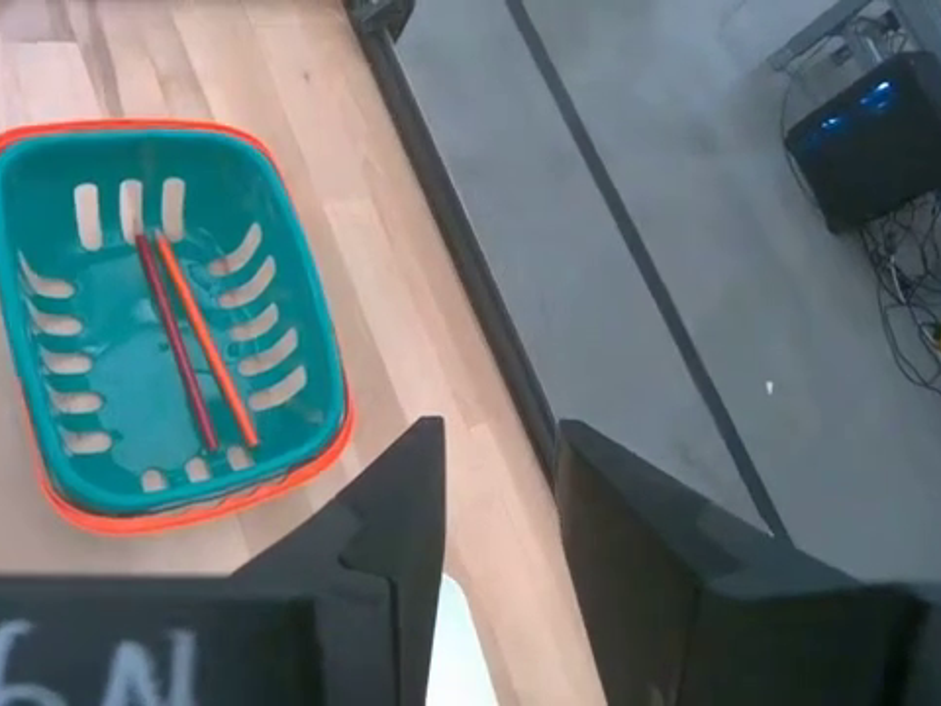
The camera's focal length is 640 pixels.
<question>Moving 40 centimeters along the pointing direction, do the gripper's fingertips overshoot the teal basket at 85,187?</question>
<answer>yes</answer>
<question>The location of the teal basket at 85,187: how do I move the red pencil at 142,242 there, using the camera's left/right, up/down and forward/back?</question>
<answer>1.1 centimeters left / 2.5 centimeters up / 5.2 centimeters back</answer>
